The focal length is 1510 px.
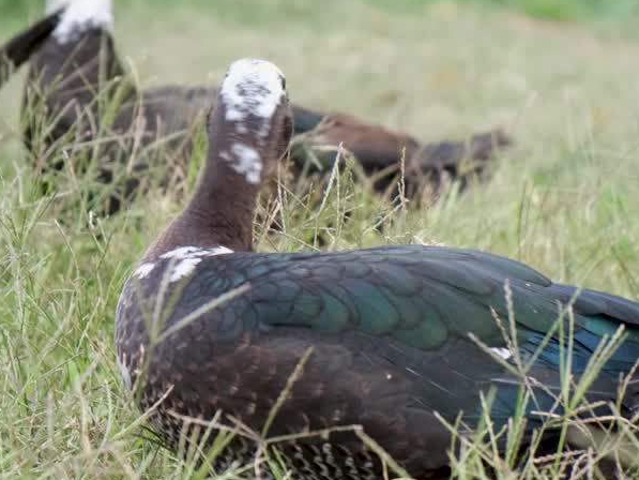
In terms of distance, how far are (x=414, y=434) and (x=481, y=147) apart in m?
2.32

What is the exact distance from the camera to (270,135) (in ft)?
10.0

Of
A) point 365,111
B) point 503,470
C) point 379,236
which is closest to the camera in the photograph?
point 503,470

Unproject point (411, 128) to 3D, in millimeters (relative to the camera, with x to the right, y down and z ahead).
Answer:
(400, -487, 6540)

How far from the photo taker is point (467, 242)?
3751 mm

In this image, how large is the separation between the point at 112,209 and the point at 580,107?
254 centimetres

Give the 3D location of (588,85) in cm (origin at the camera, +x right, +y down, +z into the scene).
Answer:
(130, -75, 728)

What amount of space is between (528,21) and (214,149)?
265 inches

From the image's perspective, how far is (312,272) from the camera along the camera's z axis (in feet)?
8.88

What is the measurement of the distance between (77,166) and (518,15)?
6.01m

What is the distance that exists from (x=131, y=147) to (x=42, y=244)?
72 cm

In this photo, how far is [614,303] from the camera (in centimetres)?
276

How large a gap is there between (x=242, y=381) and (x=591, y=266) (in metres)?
1.26

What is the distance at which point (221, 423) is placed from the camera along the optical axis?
2632mm

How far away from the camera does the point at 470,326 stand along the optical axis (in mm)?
2656

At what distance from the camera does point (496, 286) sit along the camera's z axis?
8.92 ft

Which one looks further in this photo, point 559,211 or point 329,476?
point 559,211

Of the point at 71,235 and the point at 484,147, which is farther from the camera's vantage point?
the point at 484,147

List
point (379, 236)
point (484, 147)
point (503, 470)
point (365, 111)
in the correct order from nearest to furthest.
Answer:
1. point (503, 470)
2. point (379, 236)
3. point (484, 147)
4. point (365, 111)

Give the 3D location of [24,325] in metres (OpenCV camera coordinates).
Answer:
(-0.60, 0.17, 3.07)

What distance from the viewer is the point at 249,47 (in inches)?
321

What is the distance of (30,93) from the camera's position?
14.0 ft
